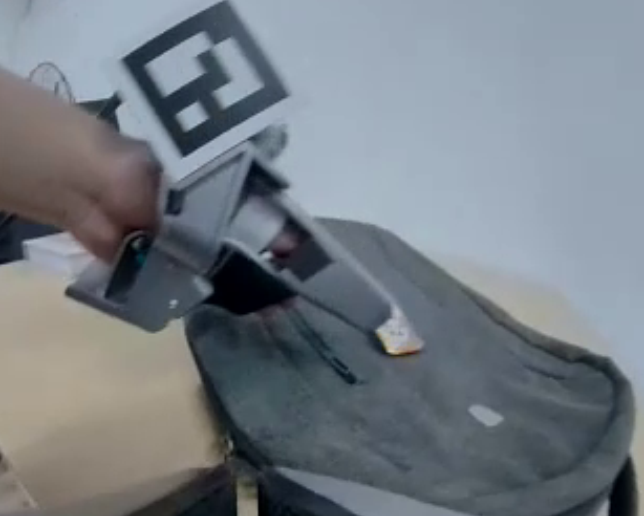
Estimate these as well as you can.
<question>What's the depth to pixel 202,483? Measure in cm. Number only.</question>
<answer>7.5</answer>
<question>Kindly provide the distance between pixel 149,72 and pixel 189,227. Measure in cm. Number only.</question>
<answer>6.7</answer>
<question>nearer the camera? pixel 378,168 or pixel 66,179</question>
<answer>pixel 66,179</answer>
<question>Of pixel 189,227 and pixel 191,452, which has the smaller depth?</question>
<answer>pixel 189,227</answer>
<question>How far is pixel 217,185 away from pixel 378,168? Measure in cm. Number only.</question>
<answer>87.8</answer>
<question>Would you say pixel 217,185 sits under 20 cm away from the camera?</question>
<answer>Yes</answer>
